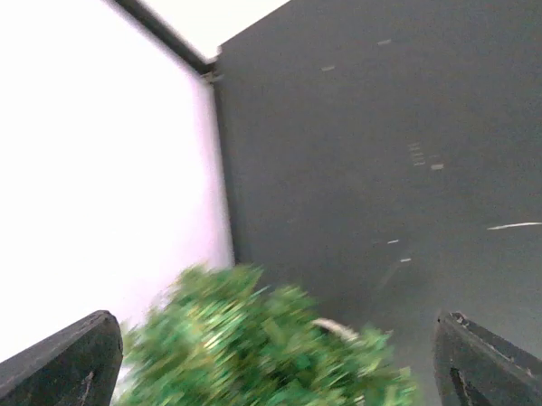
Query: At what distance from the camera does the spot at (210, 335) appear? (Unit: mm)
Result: 192 mm
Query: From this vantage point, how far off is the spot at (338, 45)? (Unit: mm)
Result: 535 mm
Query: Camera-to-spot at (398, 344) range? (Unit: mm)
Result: 380 mm
